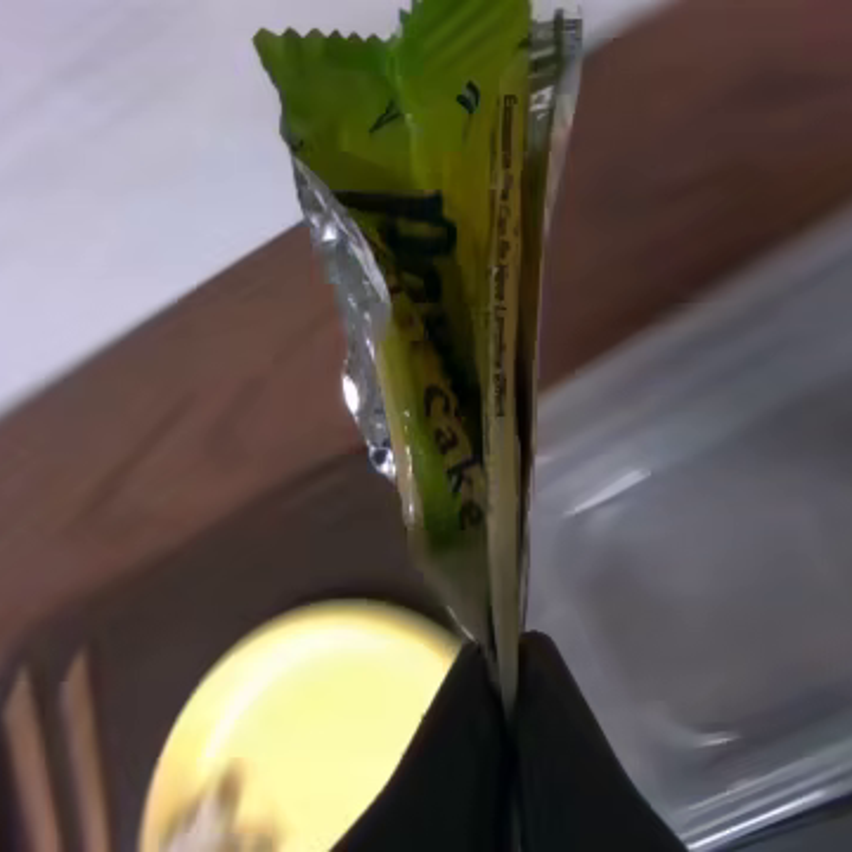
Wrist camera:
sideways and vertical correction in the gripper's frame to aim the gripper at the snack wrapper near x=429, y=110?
Left by 0.3 in and up by 2.6 in.

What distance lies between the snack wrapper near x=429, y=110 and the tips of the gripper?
2.8 in.

